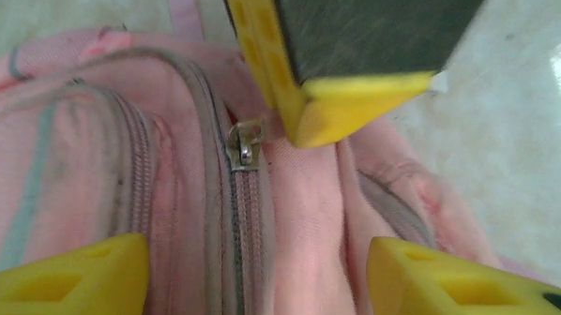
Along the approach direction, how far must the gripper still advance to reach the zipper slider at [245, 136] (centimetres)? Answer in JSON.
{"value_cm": 3.5}
